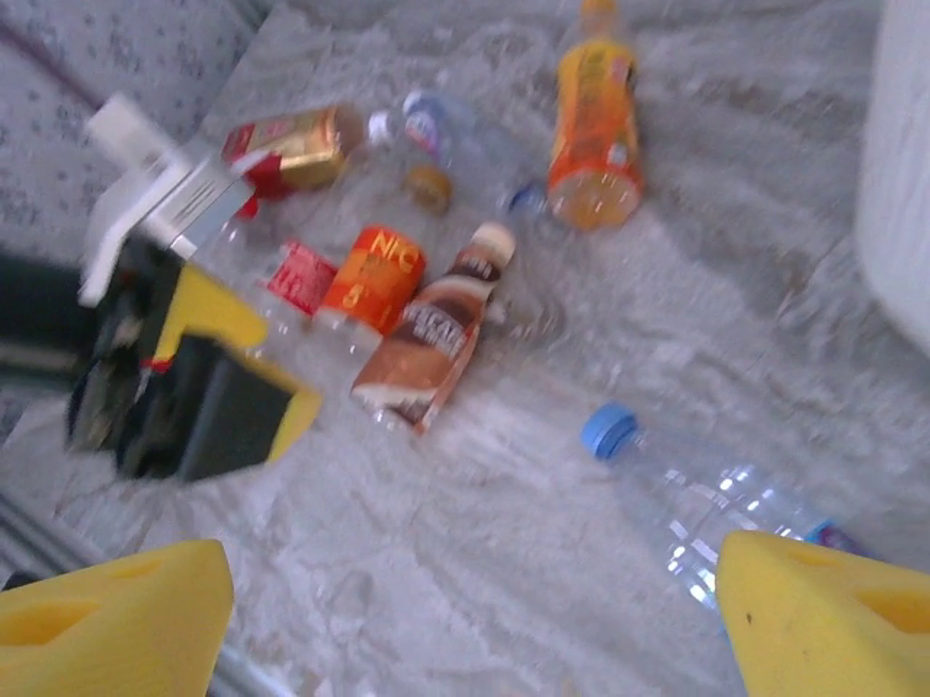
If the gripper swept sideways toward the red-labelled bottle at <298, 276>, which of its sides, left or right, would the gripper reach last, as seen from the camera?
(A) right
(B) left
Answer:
(B) left
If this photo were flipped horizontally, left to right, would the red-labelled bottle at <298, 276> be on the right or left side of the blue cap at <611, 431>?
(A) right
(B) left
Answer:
(A) right
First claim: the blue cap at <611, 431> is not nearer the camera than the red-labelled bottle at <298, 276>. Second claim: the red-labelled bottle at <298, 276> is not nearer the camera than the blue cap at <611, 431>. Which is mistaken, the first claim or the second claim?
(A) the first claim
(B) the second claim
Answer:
(A) the first claim
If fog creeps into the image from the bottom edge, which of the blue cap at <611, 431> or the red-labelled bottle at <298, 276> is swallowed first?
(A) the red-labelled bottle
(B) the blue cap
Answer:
(B) the blue cap
